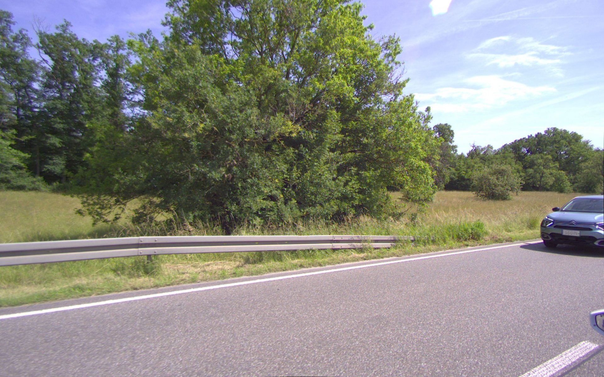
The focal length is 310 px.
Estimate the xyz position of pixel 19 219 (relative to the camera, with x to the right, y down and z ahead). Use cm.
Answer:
(-1850, 182, 2013)

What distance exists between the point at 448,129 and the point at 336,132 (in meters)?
70.4

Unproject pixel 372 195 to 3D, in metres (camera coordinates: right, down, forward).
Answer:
(2.86, 0.18, 13.02)

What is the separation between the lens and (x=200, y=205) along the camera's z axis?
9.62 metres

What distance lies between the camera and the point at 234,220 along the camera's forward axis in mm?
11244

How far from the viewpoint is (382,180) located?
17.6 meters

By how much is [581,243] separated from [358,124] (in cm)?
893

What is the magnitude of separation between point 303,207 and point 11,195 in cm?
3480

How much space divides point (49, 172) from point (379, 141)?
48409mm

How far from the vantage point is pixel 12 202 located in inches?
1041

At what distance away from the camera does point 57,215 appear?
74.0 ft

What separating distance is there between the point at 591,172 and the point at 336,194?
91662 mm

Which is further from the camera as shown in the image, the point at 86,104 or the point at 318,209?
the point at 86,104

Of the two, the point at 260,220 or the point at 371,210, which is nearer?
the point at 260,220

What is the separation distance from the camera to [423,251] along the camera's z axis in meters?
8.02

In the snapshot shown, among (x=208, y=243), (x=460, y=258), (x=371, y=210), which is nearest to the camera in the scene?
(x=208, y=243)

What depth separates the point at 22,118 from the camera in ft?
155

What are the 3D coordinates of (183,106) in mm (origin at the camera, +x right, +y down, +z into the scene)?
(-3065, -2042, 7856)

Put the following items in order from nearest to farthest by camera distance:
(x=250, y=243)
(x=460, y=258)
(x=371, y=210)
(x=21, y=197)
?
1. (x=250, y=243)
2. (x=460, y=258)
3. (x=371, y=210)
4. (x=21, y=197)

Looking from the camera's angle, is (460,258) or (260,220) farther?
(260,220)

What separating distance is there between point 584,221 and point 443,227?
167 inches

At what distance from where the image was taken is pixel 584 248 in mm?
8637

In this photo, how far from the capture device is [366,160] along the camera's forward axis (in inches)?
584
